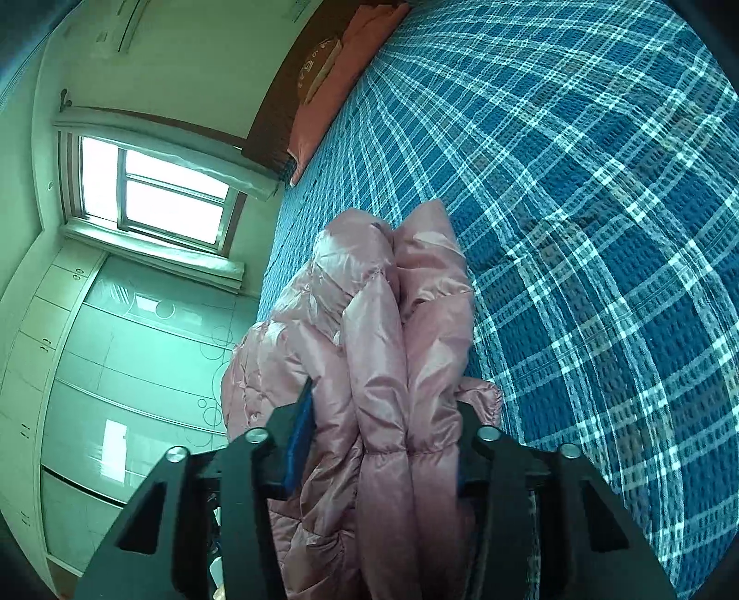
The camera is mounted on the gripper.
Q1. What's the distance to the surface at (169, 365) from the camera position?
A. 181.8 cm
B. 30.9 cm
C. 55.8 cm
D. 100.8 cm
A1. A

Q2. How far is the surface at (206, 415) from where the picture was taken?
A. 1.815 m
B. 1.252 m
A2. A

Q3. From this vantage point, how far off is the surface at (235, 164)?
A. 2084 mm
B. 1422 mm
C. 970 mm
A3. B

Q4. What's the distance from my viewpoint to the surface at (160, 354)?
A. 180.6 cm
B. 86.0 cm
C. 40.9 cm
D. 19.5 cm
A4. A

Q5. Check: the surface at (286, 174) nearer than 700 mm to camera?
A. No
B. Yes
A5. A

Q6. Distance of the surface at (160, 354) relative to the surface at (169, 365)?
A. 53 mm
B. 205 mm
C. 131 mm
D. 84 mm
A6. C

